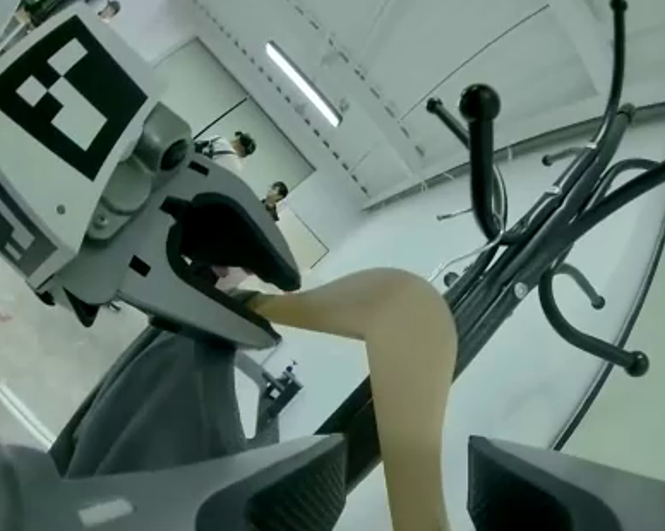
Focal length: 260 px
Can you measure point (271,124) to point (501,387) (inches)? -> 191.3 in
Tell me how far into the scene point (501,387) sits, measured from the camera. Give it in inches. -> 16.5 in
Calculate the distance from point (269,268) to point (604,384). Give it in inches. -> 26.3 in
Give an estimate of the distance between point (295,321) and point (585,202). Give it in inches. -> 10.5 in
From the viewpoint of this shot, is point (585,202) under 12 in away? True or false? -> true
For this image, determine the depth of point (271,124). Give it in inches. -> 168.5 in
Can you see whether point (295,321) or point (604,384) is farther from the camera? -> point (604,384)
What's the camera's distance to point (353,411) (inches)? -> 6.2 in
